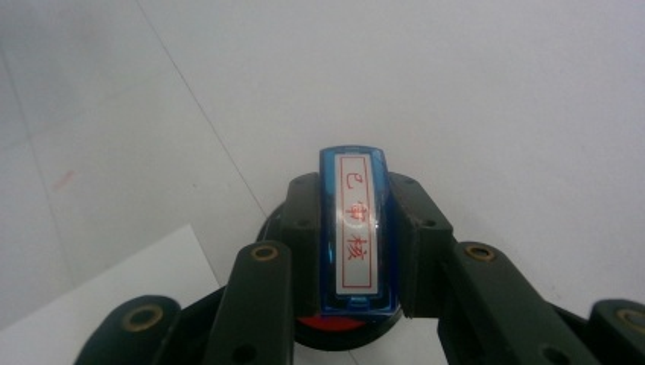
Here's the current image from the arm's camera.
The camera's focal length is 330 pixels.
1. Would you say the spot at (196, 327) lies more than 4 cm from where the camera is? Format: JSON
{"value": true}
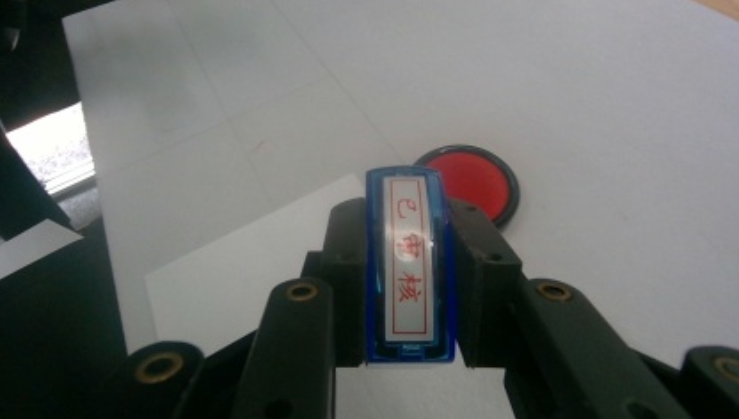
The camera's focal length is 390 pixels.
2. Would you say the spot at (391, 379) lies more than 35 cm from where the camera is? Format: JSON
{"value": false}
